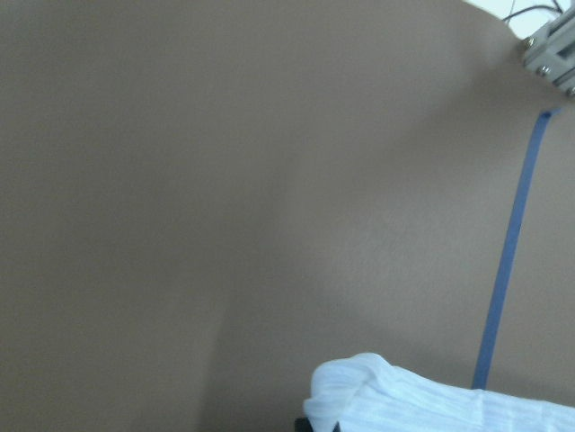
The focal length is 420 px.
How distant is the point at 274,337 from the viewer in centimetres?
23.4

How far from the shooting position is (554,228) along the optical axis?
0.312 m

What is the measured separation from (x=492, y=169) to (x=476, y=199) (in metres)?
0.031

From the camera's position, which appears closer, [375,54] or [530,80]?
[375,54]

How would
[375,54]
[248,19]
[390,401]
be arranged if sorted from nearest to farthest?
[390,401]
[248,19]
[375,54]

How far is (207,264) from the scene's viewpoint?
9.29 inches

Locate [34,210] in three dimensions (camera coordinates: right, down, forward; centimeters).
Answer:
(-13.3, -0.4, 22.0)

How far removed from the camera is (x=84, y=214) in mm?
226

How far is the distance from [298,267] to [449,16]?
251 millimetres

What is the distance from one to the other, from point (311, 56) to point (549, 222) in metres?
0.215

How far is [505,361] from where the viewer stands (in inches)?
10.69

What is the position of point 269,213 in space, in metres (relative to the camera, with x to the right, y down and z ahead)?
(-0.012, -0.003, 0.254)

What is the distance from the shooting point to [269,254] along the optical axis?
9.73 inches

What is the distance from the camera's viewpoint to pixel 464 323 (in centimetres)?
27.1

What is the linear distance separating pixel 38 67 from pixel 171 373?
0.620ft

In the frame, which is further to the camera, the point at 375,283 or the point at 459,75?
the point at 459,75

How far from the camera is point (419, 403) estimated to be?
211mm

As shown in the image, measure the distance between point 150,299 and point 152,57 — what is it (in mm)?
150

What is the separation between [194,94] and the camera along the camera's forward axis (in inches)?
10.38

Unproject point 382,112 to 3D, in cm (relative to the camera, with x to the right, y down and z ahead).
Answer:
(6.7, -7.5, 29.9)

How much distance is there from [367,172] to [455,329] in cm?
11.6

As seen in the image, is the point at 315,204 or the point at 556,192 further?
the point at 556,192

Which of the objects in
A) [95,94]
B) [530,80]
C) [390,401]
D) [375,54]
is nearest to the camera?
[390,401]
